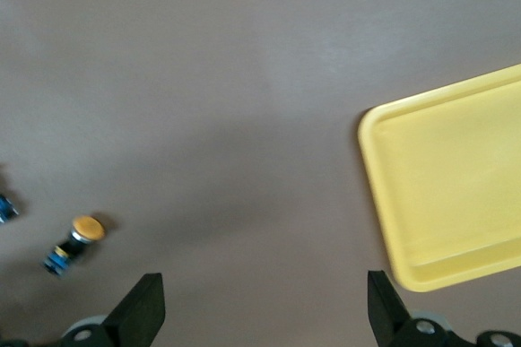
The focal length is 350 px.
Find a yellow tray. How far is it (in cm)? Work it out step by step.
Position in the image: (475, 186)
Edge pixels: (461, 82), (512, 267)
Size in the image = √((512 - 461)² + (267 - 82)²) = 192 px
Physical size ≈ 26.3 cm
Depth = focal length × physical size / size in the image = 350 × 26.3 / 192 = 47.9 cm
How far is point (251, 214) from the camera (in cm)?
48.0
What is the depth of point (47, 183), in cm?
47.0
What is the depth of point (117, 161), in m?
0.466
